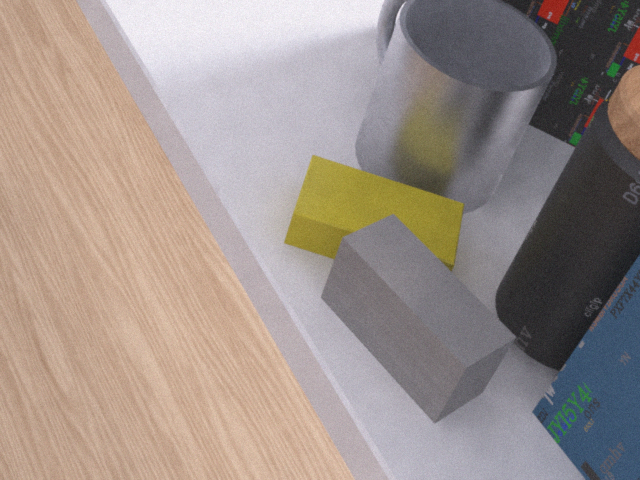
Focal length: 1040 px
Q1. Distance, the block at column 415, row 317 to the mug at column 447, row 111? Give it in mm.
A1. 113mm

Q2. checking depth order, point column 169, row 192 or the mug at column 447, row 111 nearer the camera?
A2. The mug at column 447, row 111

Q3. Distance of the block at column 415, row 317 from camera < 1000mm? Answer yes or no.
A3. Yes

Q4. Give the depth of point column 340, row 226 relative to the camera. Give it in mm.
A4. 494mm

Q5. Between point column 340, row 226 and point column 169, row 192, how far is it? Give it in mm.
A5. 1203mm

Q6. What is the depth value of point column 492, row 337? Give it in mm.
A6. 443mm

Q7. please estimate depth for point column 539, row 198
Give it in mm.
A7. 578mm

